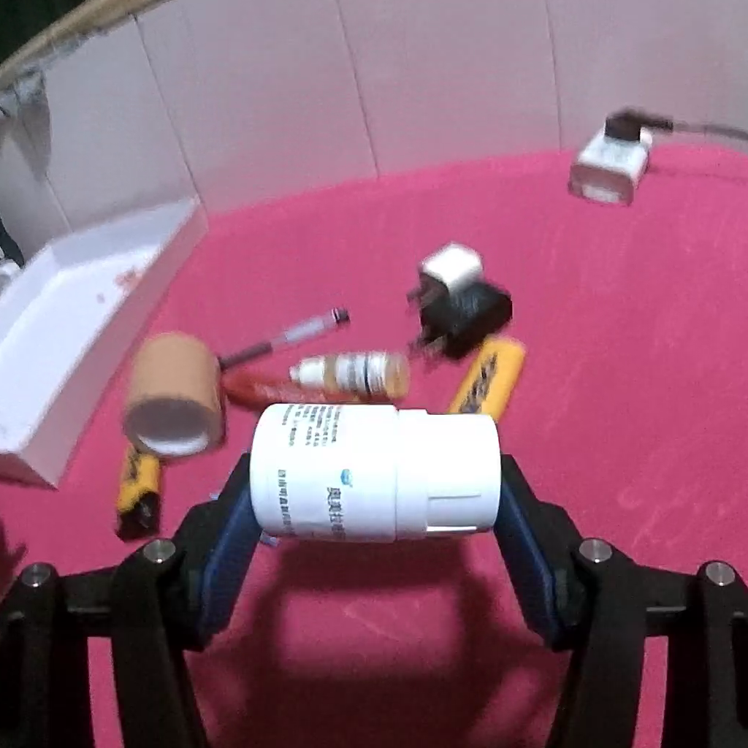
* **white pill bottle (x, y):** (375, 472)
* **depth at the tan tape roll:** 7.7 inches
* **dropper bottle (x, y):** (353, 370)
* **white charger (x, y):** (612, 162)
